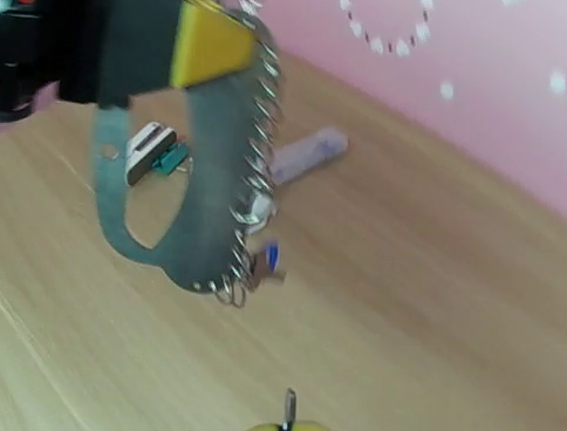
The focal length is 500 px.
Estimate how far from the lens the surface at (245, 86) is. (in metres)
~0.214 m
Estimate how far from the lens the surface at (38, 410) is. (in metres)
~0.400 m
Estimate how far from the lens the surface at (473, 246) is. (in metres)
~0.559 m
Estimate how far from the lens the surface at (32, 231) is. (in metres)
~0.548 m
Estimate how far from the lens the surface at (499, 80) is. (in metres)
~0.587 m
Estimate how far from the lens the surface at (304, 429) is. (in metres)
~0.087 m
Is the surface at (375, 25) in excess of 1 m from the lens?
no
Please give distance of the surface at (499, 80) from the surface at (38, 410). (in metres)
~0.663 m
